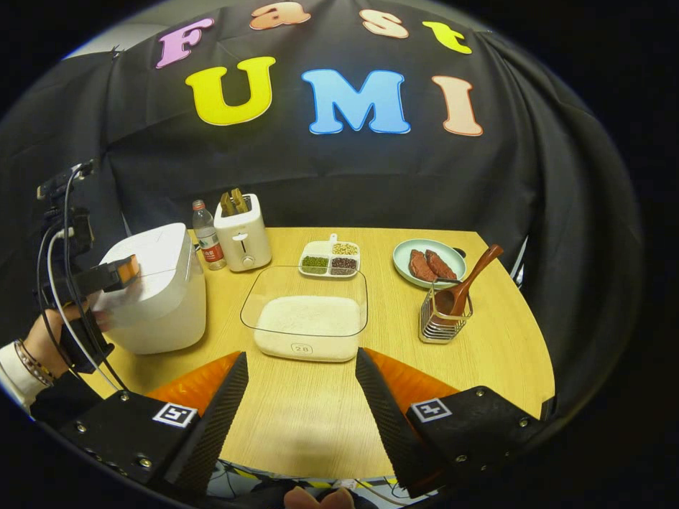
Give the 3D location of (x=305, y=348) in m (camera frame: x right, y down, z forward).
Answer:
(-0.050, 0.175, 0.347)

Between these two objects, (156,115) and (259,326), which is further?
(156,115)

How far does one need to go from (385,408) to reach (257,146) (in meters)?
0.861

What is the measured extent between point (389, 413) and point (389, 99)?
890 mm

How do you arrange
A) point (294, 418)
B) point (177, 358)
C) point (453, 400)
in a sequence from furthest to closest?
point (177, 358)
point (294, 418)
point (453, 400)

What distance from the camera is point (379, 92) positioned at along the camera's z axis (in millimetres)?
603

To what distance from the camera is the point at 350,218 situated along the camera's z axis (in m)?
0.880

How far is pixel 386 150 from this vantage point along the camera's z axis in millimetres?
730

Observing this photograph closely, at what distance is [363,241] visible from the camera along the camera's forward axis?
72.9cm

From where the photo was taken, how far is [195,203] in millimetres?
495

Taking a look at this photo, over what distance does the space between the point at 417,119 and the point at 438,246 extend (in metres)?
0.506

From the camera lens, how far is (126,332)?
0.824ft

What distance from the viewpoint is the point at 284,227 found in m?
0.891

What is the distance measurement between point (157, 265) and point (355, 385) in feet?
1.362

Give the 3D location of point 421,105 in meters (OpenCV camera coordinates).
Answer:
(0.322, -0.588, 0.618)

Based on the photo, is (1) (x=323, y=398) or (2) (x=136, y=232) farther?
(2) (x=136, y=232)

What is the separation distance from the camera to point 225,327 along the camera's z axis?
428 millimetres

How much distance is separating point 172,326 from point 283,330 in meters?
0.209

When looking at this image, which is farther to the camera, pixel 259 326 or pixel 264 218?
pixel 264 218

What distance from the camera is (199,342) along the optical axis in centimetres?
38.4

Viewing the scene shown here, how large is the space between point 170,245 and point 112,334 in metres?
0.242

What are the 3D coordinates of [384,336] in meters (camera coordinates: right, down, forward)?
(0.095, 0.181, 0.426)

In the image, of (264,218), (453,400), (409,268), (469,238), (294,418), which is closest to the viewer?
(453,400)
